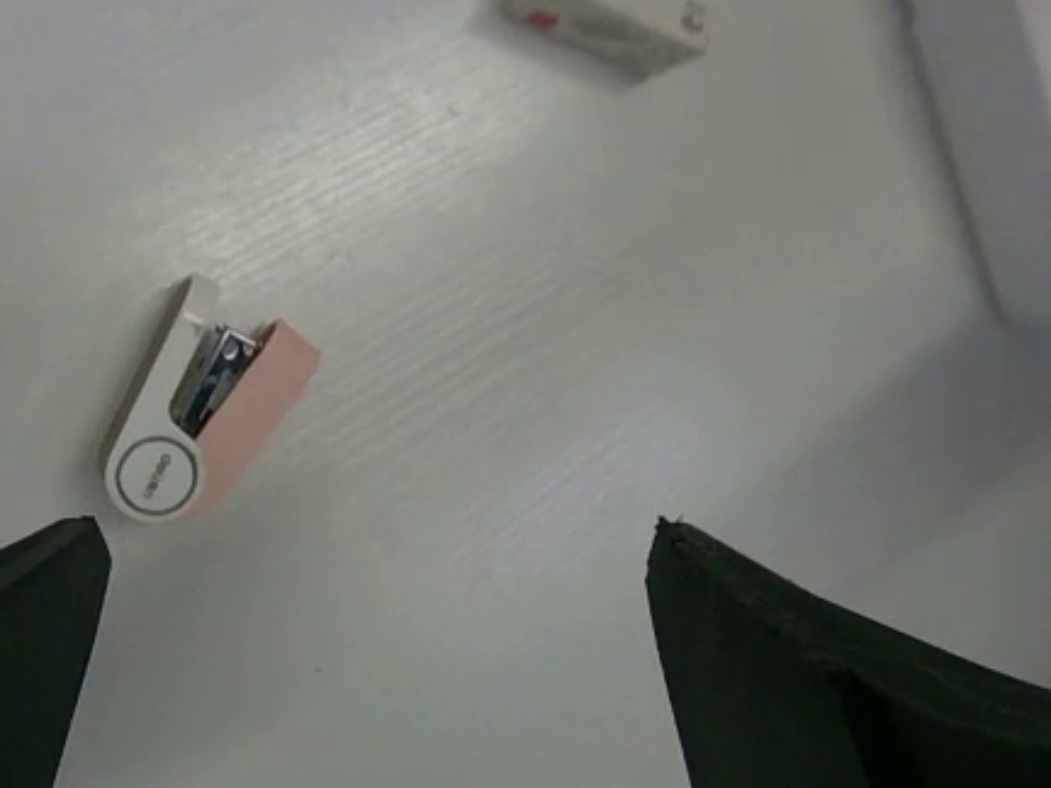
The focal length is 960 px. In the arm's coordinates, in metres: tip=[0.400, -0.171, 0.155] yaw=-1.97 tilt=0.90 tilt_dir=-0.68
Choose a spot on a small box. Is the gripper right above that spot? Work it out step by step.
Small box: at (621, 10)
Where the gripper would land: (245, 485)
Error right in the image ≈ 0.109 m
Error up in the image ≈ 0.135 m
Image right, in the arm's axes = (cos(yaw), sin(yaw)) = (cos(-1.97), sin(-1.97)) = (-0.389, -0.921)
Image up, in the arm's axes = (-sin(yaw), cos(yaw)) = (0.921, -0.389)
Move = error right × image right + error up × image up = 0.109 × (-0.389, -0.921) + 0.135 × (0.921, -0.389) = (0.082, -0.153) m
Goal = tip + move = (0.400, -0.171) + (0.082, -0.153) = (0.482, -0.324) m
Length of the move = √(0.082² + (-0.153)²) = 0.174 m
Lined up (within 0.02 m)? 0.174 ≥ 0.02, so no
